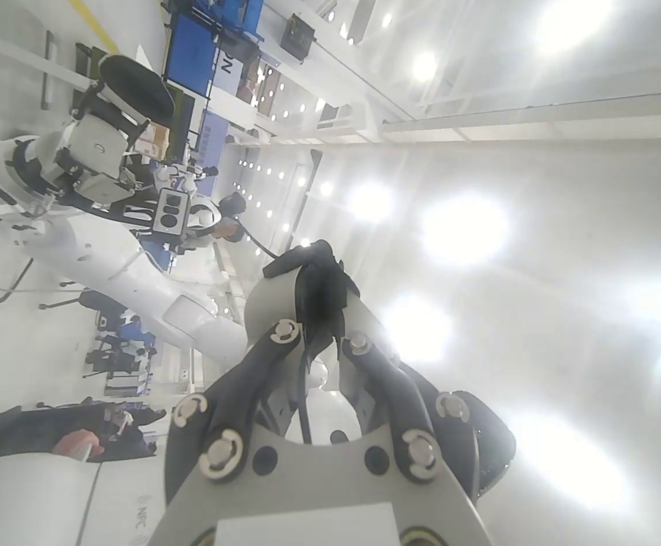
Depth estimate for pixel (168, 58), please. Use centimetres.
Pixel (168, 58) sits about 429.1 centimetres away.
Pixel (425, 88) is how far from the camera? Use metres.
Roughly 4.801 metres.
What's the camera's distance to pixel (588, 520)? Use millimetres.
Looks like 2770 millimetres.
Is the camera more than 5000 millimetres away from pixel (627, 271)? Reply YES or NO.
NO
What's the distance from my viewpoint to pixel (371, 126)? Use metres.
Close to 5.472 metres.
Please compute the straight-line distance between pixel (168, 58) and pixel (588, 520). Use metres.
Close to 8.384 metres.
